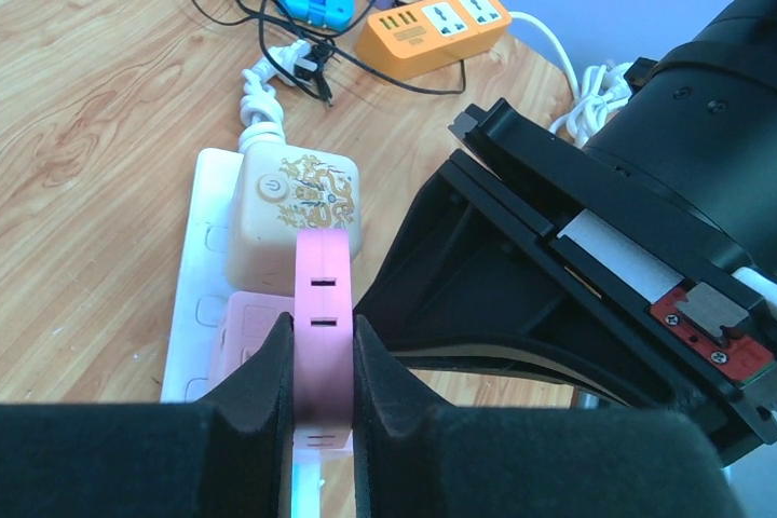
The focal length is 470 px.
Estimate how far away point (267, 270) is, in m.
0.210
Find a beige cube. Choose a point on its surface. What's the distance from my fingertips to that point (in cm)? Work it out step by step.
Where the fingertips would meet: pixel (328, 322), depth ≈ 14.9 cm
Beige cube: pixel (298, 183), depth ≈ 21.3 cm
Ahead = object depth - fingertip depth = 21.3 - 14.9 = 6.4 cm
Right of the fingertips ≈ -1.4 cm
Down from the fingertips ≈ -5.5 cm
Total distance = √(ahead² + right² + down²) = √(6.4² + (-1.4)² + (-5.5)²) = 8.6 cm
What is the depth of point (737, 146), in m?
0.101
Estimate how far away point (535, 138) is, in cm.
12.4
